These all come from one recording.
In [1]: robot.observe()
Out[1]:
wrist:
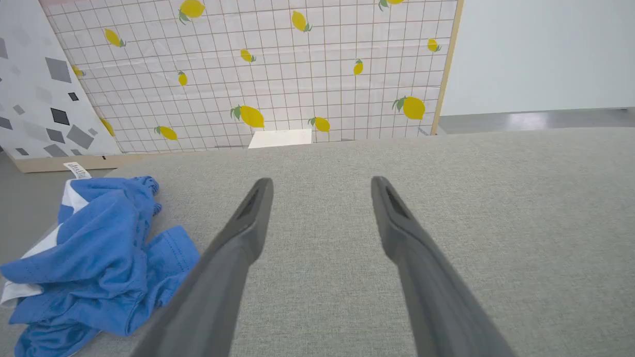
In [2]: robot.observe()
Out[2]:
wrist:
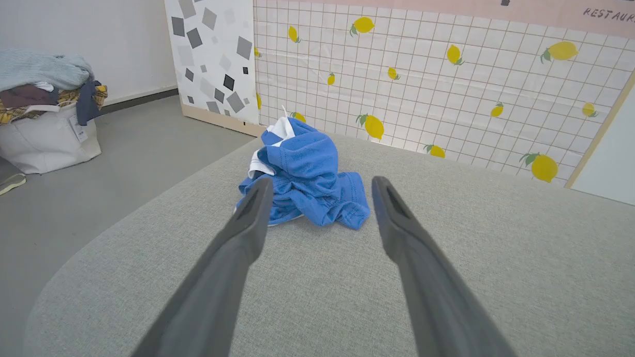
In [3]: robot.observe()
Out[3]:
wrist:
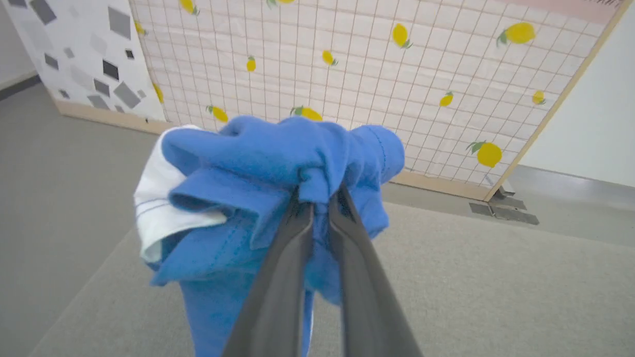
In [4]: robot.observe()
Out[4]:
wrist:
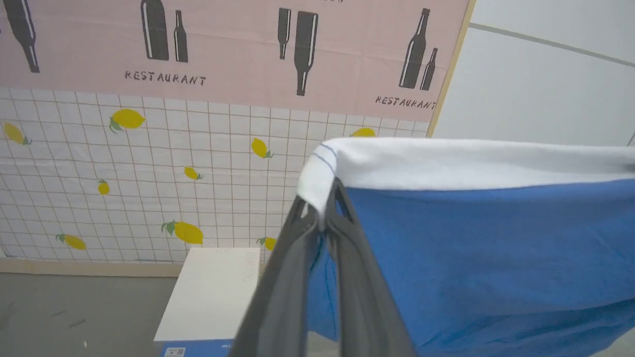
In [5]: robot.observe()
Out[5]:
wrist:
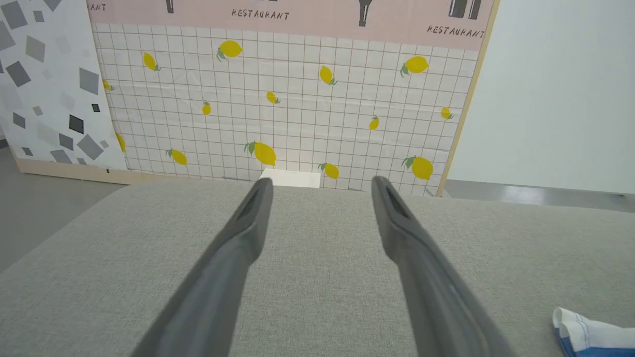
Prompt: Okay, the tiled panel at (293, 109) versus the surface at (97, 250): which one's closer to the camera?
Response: surface at (97, 250)

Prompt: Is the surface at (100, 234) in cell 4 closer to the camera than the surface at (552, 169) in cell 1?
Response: no

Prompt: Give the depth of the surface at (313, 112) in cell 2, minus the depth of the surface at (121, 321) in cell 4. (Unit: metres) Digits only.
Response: 0.383

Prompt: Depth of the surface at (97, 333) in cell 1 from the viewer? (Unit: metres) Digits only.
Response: 0.199

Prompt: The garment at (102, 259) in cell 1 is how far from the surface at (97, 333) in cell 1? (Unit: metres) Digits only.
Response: 0.064

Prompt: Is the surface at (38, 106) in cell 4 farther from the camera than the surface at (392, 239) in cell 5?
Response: yes

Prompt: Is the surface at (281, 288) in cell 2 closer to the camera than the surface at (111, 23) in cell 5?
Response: yes

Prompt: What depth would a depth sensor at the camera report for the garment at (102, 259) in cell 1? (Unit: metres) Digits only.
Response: 0.193

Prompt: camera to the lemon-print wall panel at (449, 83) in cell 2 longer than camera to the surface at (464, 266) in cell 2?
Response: yes

